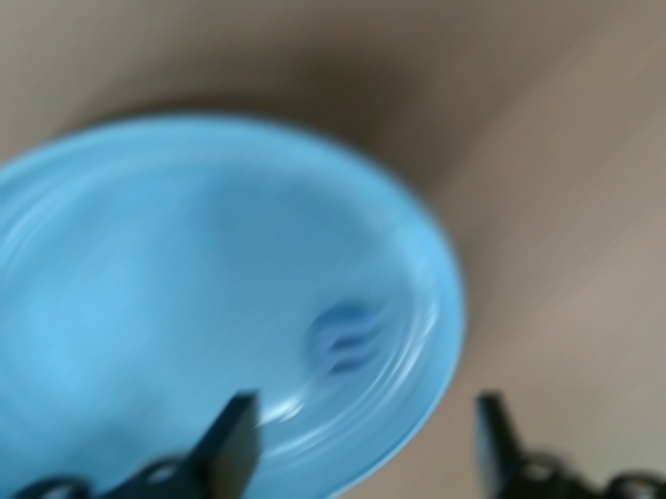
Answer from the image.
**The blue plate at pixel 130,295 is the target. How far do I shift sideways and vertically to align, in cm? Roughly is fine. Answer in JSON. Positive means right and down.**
{"right_cm": -9, "down_cm": -3}

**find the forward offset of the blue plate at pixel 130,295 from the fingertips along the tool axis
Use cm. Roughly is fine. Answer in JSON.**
{"result_cm": 3}

